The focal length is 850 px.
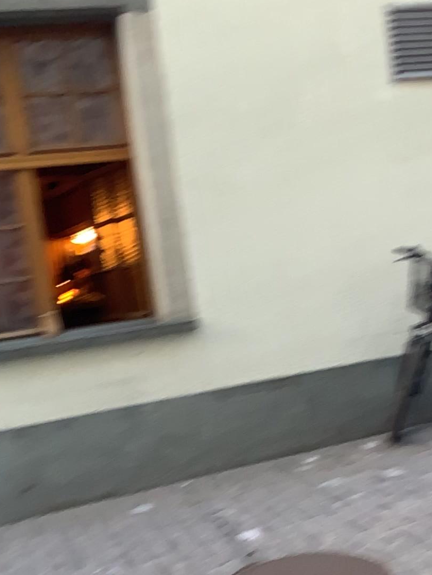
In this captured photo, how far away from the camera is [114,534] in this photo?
14.5ft

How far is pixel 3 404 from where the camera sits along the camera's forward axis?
4.94 metres

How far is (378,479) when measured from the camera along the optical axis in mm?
4687

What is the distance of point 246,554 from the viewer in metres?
3.86

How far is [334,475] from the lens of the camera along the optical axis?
4904 mm

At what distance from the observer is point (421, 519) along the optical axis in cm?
395

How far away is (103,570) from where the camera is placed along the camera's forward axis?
3.91m
